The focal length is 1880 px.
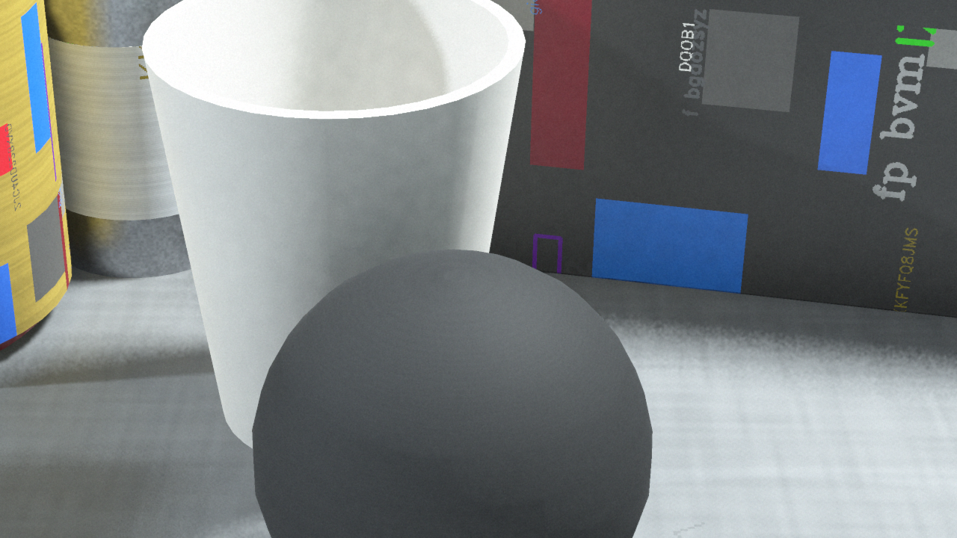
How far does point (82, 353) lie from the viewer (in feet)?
1.317

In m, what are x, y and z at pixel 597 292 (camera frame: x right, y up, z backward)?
(0.027, -0.005, -0.427)

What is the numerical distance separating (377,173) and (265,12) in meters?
0.065

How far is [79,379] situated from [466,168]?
0.107 metres

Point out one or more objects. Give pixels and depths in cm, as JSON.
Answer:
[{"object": "cup", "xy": [324, 171], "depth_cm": 32.4}]

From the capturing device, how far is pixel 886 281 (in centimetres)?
41.8

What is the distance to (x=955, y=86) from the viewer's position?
393mm

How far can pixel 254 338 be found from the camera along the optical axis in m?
0.351

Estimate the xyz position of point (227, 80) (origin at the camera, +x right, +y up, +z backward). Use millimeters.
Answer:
(-50, 37, -373)

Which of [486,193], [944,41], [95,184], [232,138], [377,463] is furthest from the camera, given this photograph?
[95,184]

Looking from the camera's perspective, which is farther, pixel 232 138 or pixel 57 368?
pixel 57 368

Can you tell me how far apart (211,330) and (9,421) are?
5.0 centimetres

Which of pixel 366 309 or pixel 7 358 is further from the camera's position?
pixel 7 358

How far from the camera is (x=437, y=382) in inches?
11.18

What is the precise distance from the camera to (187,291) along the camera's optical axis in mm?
424

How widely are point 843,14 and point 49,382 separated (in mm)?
182

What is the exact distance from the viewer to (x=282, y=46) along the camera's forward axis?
0.378m

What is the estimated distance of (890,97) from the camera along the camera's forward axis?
397 mm
